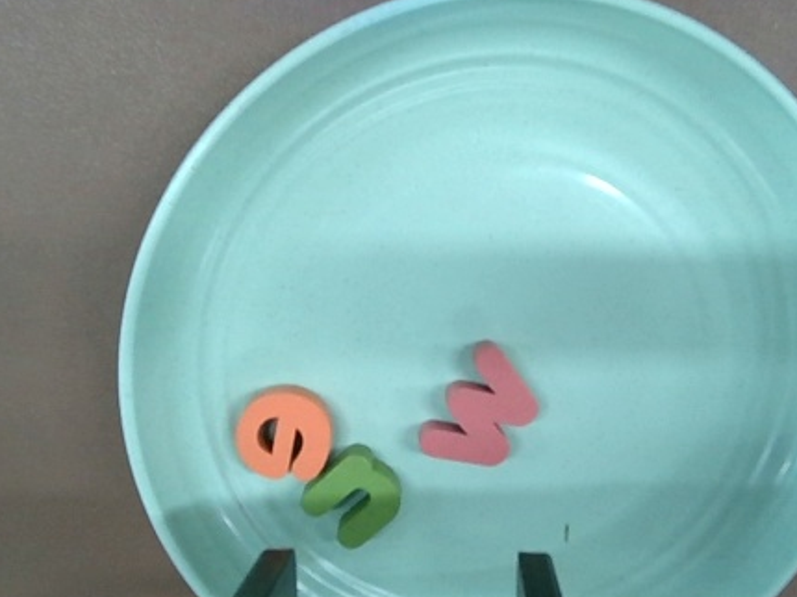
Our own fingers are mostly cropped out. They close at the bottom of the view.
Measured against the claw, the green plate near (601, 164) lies right.
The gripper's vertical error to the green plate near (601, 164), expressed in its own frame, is 0.10 m up.
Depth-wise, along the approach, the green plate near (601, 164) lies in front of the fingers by 0.04 m.
